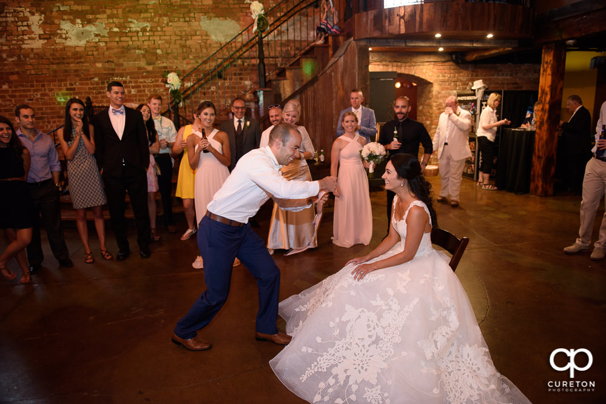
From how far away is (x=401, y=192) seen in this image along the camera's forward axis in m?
2.84

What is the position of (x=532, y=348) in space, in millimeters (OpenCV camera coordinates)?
(1639, 1046, 2936)

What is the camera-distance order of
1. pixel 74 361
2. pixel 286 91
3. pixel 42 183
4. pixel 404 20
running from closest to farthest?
pixel 74 361, pixel 42 183, pixel 404 20, pixel 286 91

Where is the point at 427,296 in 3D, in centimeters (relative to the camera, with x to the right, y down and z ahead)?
(76, 58, 252)

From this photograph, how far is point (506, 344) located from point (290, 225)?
8.54 ft

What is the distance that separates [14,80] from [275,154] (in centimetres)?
1007

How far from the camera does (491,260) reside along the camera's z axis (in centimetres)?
459

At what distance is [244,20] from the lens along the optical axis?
33.5 feet

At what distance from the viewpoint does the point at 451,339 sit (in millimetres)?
2457

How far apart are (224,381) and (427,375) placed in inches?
50.3

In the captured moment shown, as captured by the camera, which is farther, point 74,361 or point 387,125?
point 387,125

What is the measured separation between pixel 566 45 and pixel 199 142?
6.74 meters

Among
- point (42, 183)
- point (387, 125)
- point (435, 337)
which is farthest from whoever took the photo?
point (387, 125)

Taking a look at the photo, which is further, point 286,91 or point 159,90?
point 159,90

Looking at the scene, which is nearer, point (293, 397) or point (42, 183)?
point (293, 397)

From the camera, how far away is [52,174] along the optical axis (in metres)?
4.65

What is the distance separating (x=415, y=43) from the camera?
24.7ft

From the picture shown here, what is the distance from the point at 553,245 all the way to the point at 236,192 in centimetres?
428

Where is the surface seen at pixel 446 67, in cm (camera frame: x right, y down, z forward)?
(357, -334, 1023)

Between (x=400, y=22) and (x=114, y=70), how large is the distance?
689cm

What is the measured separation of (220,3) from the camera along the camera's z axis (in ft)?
32.9

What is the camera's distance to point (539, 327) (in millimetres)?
3215

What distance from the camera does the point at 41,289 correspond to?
13.7 feet
